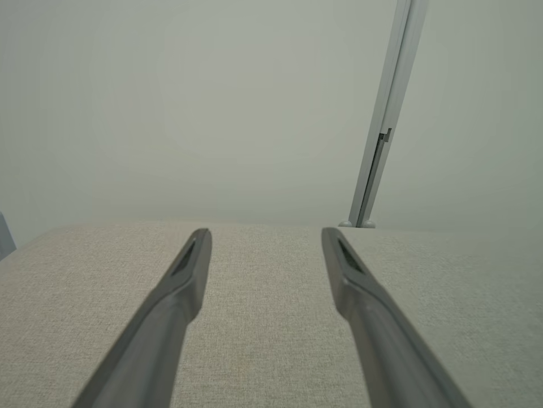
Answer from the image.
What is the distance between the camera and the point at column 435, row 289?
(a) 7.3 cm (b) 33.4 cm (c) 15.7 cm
b

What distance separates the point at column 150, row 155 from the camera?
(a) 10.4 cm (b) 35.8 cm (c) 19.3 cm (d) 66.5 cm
d

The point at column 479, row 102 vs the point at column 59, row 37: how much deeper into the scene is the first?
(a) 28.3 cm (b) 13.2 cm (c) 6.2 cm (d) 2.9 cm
b

